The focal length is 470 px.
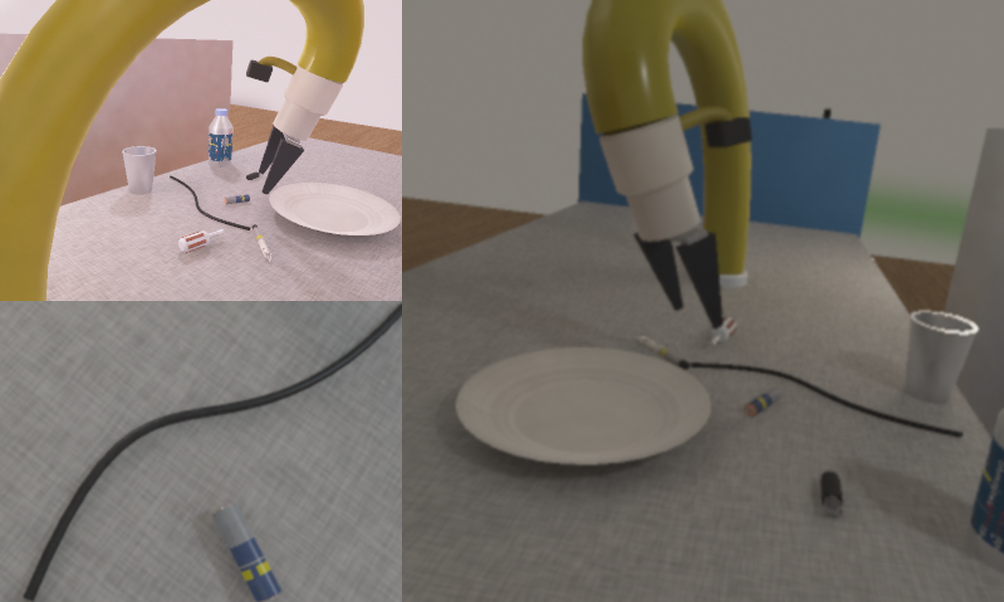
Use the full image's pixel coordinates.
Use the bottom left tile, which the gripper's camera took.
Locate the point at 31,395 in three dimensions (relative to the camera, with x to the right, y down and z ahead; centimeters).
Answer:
(-9.4, -3.2, 25.2)

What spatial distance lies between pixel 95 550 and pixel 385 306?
9.38 inches

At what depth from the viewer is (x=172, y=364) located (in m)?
0.278

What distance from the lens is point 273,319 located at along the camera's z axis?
30.2cm

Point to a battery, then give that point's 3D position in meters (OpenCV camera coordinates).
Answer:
[246,553], at (0.022, 0.051, 0.241)

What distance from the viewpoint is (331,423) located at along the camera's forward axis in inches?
11.41

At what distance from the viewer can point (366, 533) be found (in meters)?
0.274

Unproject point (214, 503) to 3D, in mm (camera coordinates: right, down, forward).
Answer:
(7, 29, 259)

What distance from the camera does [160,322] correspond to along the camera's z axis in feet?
0.932

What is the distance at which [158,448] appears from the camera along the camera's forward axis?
10.26 inches

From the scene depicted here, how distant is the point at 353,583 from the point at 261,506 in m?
0.063

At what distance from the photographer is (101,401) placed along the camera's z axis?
0.261 meters

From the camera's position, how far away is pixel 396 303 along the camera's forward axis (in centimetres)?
32.6
